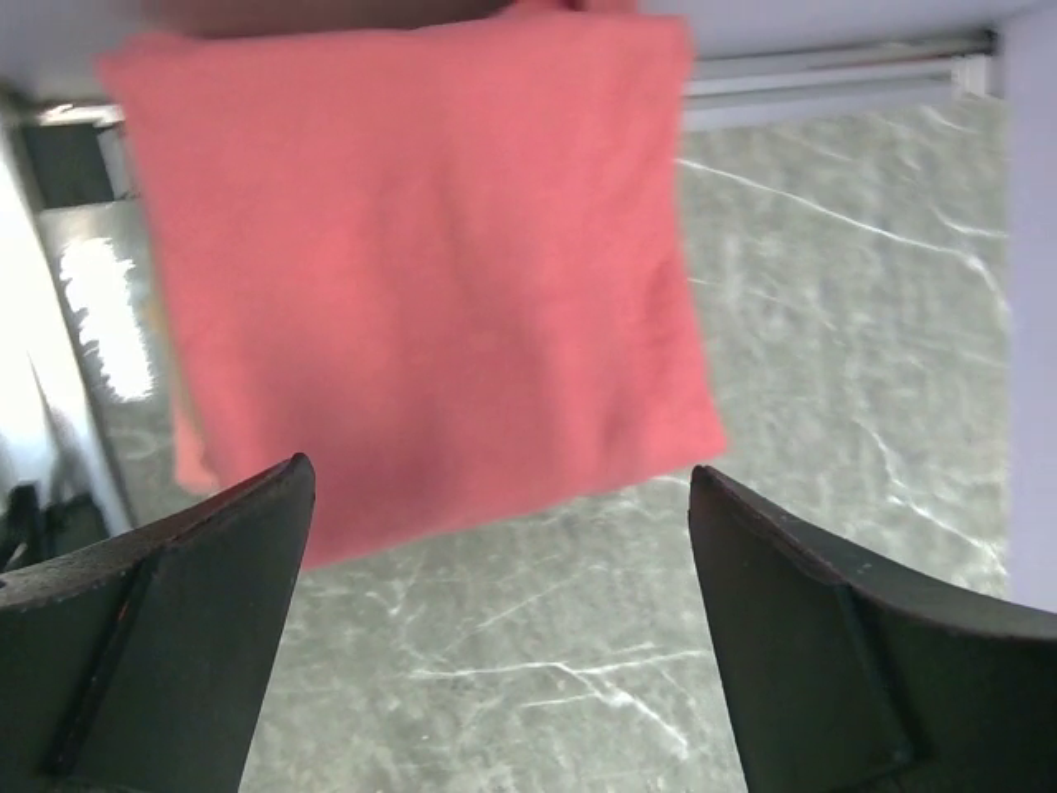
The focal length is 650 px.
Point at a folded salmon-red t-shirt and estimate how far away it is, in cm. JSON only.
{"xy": [415, 250], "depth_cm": 27.1}
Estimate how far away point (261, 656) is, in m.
0.120
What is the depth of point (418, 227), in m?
0.270
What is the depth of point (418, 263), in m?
0.271
